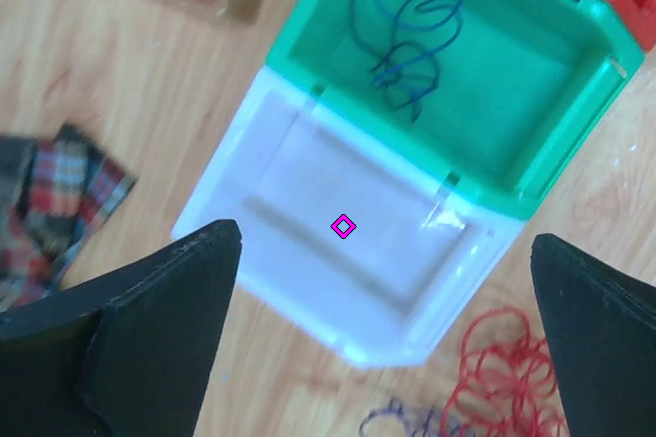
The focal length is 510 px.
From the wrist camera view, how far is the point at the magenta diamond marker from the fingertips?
22.6 cm
